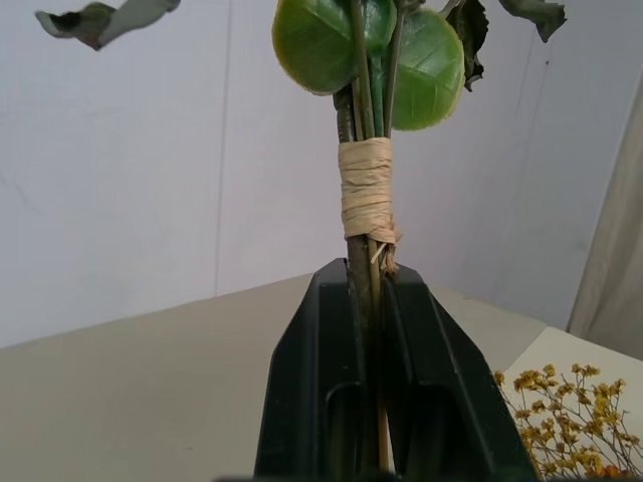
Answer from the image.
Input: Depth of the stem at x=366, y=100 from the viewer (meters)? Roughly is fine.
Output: Looks like 0.09 meters.
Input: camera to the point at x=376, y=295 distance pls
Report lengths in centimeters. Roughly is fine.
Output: It's roughly 8 centimeters from the lens.
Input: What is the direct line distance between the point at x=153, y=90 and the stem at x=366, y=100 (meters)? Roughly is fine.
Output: My estimate is 0.47 meters.
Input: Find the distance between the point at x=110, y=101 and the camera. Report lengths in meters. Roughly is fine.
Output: Close to 0.45 meters.
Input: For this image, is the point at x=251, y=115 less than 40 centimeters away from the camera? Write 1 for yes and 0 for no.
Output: 0
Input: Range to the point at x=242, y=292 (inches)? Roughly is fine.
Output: Roughly 26 inches from the viewpoint.
